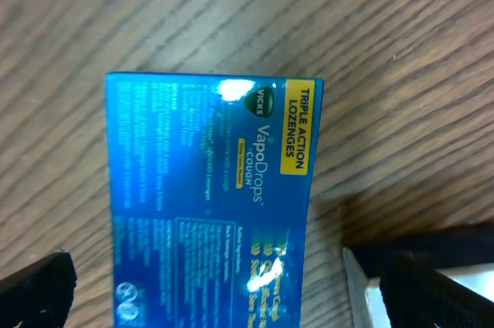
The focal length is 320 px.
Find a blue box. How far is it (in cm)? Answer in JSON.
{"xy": [211, 134], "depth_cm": 12.1}
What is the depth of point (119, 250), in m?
0.133
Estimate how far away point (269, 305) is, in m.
0.133
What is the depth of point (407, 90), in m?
0.141
